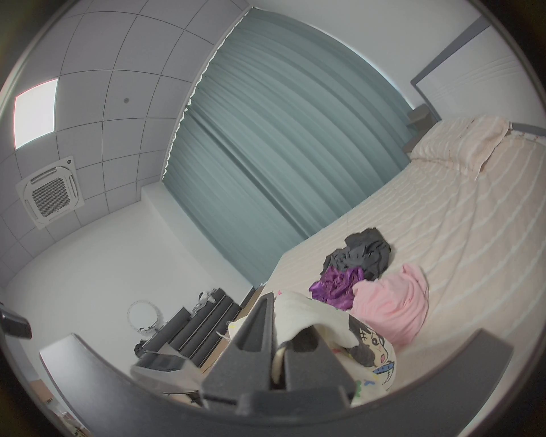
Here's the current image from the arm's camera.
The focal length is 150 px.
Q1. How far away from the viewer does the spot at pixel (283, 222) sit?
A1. 71.5 inches

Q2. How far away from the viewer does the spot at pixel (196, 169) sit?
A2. 80.2 inches

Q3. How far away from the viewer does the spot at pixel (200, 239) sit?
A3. 97.9 inches

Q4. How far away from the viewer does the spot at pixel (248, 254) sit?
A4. 91.9 inches

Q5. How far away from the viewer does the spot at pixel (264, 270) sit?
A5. 92.2 inches

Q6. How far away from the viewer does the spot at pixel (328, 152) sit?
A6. 51.1 inches

